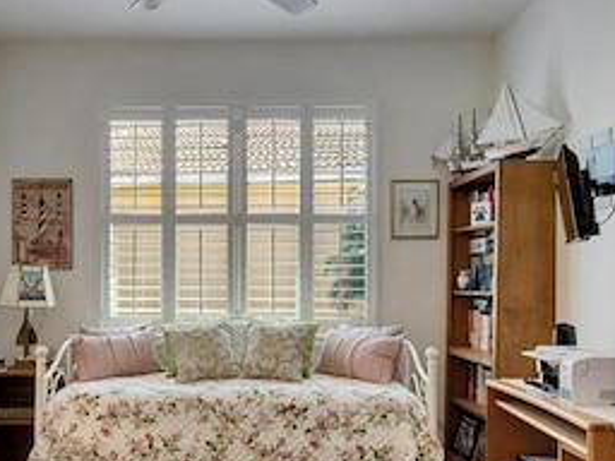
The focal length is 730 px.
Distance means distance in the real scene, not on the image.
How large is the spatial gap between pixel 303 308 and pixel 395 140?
1.24 meters

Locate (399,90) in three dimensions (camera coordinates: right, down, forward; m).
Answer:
(0.57, -0.90, 4.89)

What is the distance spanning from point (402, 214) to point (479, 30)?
4.02 ft

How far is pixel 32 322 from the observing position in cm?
454

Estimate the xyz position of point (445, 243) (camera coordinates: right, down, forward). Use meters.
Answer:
(0.86, 0.10, 4.80)

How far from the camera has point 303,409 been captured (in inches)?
137

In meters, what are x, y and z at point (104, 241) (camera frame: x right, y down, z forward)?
(-1.35, 0.08, 4.67)

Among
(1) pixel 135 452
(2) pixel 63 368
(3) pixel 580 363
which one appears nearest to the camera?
(3) pixel 580 363

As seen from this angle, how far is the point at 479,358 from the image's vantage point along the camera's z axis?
13.9 feet

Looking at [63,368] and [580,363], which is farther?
[63,368]

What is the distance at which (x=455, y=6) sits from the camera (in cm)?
433

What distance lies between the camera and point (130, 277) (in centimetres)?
468

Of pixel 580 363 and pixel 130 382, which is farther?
pixel 130 382

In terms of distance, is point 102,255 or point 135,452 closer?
point 135,452

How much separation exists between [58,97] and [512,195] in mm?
2892

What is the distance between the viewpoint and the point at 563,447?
2.71 meters

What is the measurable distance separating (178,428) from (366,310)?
1715 millimetres

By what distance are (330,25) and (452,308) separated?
1913 mm

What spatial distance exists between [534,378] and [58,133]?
10.6ft

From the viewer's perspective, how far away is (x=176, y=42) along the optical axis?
477cm

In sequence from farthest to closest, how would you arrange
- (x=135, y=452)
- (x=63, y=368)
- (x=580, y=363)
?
(x=63, y=368)
(x=135, y=452)
(x=580, y=363)

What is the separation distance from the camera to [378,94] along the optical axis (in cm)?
488

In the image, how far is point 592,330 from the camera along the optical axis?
3.44 m
